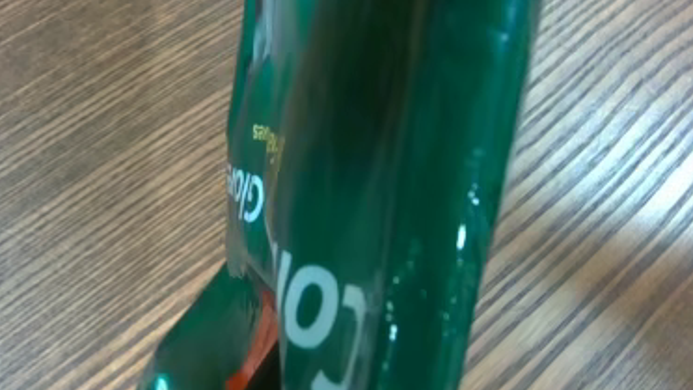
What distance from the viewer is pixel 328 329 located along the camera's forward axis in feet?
0.233

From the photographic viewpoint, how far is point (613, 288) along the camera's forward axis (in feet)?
0.868

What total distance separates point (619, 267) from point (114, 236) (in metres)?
0.206

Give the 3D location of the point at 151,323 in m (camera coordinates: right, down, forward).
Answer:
(-0.063, 0.042, 0.199)

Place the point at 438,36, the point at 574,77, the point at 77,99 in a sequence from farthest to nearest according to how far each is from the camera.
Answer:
the point at 574,77
the point at 77,99
the point at 438,36

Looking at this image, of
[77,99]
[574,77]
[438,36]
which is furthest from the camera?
[574,77]

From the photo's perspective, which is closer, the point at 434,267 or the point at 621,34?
the point at 434,267

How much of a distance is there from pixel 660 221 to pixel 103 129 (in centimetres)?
23.5

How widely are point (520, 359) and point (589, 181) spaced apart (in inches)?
3.12

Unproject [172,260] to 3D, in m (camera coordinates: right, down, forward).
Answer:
(-0.058, 0.021, 0.200)

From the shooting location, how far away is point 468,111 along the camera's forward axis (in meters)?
0.060

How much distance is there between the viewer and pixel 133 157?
0.639 feet

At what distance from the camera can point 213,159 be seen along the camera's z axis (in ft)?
0.668

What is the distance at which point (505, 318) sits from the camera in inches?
9.67

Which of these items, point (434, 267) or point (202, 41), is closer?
point (434, 267)

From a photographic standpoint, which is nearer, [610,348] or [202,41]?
[202,41]

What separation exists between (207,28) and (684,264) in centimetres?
23.2

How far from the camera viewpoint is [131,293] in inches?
7.72

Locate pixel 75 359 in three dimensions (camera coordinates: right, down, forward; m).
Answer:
(-0.085, 0.051, 0.191)

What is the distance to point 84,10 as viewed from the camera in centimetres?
18.8

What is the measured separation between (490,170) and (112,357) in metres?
0.169

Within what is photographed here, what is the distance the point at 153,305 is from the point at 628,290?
19.8 cm

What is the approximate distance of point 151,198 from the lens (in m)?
0.197
